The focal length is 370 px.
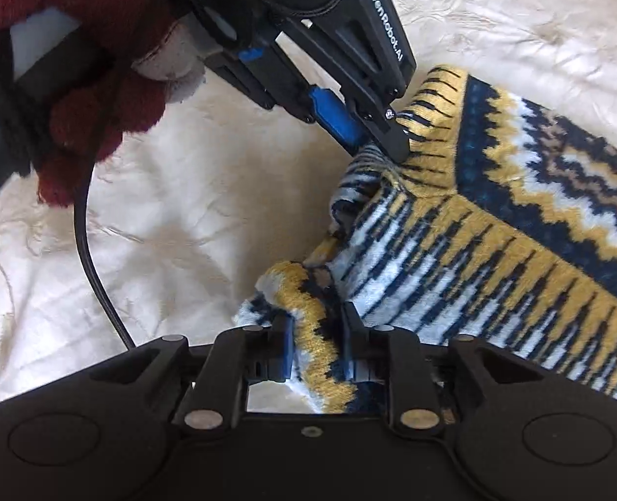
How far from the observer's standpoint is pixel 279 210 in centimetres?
20.0

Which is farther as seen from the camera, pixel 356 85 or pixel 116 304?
pixel 116 304

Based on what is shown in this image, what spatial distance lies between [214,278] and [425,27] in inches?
12.05

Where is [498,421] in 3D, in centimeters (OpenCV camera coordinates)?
(3.3, 3.0, 5.2)

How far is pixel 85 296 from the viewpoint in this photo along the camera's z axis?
0.560 ft

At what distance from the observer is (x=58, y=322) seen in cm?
15.9

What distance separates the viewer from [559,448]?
0.042 meters

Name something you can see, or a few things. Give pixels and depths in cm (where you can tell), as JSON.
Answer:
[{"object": "embroidered bedspread", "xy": [211, 201], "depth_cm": 20.5}, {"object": "black cable", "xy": [84, 251]}, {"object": "fuzzy maroon glove", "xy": [15, 5]}]

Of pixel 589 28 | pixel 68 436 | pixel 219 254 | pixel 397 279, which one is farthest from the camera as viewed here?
pixel 589 28

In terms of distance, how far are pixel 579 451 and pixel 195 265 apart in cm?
18.2

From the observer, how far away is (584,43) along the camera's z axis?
31.8 cm

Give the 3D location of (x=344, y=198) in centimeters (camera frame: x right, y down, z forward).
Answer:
(1.7, -2.4, 17.1)

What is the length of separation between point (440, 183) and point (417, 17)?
248 millimetres

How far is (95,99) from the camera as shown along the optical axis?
0.299ft

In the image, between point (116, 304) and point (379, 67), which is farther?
point (116, 304)

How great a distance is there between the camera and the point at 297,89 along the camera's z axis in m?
0.168

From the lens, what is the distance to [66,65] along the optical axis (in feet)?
0.268

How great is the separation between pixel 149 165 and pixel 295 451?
0.212m
